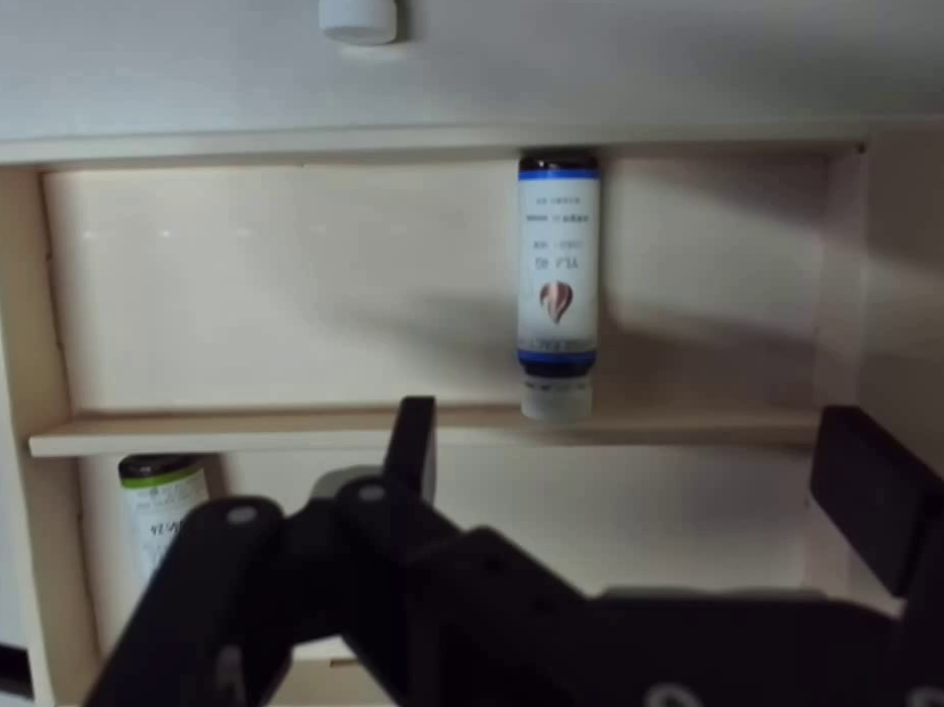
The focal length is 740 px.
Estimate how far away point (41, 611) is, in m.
0.225
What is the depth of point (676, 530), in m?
0.242
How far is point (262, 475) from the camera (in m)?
0.237
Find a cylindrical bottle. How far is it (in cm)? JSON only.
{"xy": [556, 174], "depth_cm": 20.9}
